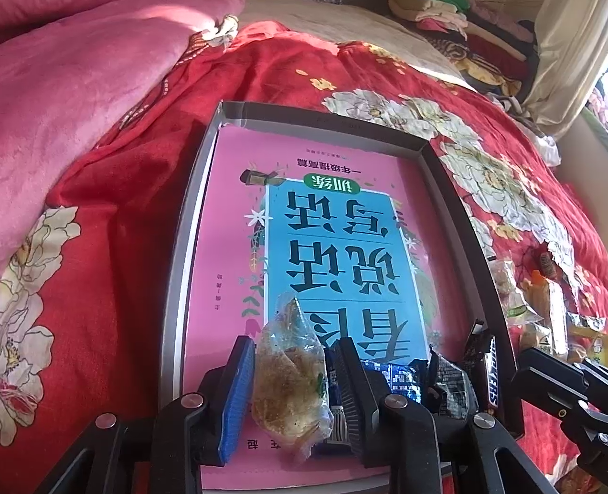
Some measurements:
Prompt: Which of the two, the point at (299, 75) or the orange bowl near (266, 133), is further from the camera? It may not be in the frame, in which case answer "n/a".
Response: n/a

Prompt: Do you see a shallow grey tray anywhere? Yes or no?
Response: Yes

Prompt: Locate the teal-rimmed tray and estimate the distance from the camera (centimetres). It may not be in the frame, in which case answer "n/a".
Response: n/a

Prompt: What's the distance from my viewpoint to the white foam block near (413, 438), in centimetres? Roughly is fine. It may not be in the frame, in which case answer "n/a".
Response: n/a

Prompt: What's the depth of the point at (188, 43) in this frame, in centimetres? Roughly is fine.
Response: ~35cm

